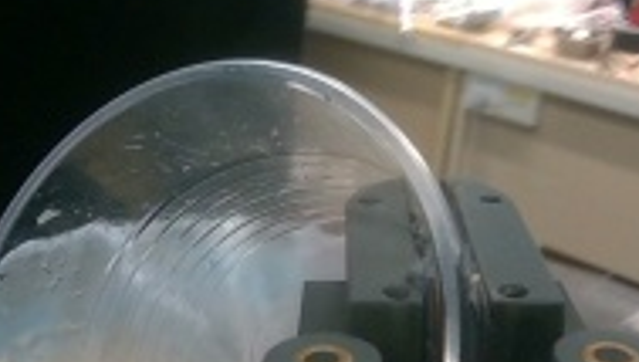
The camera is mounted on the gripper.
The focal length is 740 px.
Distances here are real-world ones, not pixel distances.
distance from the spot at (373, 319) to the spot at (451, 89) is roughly 1.55 m
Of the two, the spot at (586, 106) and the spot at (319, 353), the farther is the spot at (586, 106).
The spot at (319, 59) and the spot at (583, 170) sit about 0.69 m from each other.
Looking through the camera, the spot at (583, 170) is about 1.48 m away.
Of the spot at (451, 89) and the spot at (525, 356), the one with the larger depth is the spot at (451, 89).
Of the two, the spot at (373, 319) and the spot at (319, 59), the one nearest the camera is the spot at (373, 319).
